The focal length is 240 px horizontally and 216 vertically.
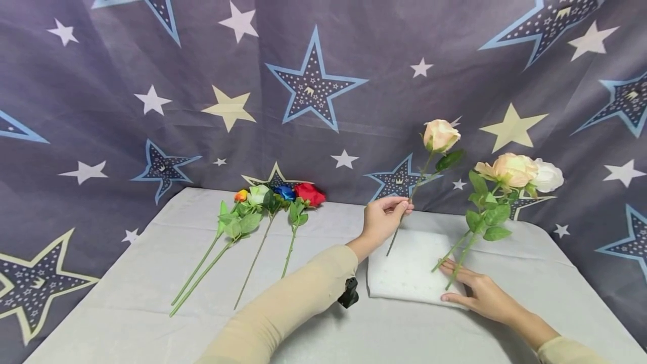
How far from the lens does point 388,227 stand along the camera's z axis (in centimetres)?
42.3

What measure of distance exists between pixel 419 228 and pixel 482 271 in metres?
0.162

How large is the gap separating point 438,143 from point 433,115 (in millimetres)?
85

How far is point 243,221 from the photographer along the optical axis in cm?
57.0

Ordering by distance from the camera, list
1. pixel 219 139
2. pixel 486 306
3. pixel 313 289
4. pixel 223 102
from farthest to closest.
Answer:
1. pixel 219 139
2. pixel 223 102
3. pixel 486 306
4. pixel 313 289

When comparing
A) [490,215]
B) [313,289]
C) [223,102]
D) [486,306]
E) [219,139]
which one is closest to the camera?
[313,289]

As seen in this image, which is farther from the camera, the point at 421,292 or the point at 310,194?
the point at 310,194

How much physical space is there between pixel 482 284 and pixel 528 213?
1.177 feet

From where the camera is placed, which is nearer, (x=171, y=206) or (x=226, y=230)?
(x=226, y=230)

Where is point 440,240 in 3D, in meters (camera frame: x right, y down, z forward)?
(0.263, 0.154, 0.580)

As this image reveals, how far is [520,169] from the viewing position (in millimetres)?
428

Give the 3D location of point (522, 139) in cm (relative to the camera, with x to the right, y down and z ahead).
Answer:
(39.4, -9.6, 50.1)

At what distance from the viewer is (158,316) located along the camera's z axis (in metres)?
0.427

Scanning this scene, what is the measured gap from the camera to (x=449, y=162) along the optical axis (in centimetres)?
43.4

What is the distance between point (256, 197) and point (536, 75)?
2.104 feet

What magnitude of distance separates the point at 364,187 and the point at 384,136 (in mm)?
200

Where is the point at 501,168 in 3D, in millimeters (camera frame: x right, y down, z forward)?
(312, -27, 443)

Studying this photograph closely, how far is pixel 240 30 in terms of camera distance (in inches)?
17.13

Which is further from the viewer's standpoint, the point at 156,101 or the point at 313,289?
the point at 156,101

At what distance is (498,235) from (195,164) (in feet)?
2.286

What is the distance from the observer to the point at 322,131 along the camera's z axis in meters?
0.521

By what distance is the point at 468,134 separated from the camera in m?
0.541

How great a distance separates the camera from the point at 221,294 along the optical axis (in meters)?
0.461
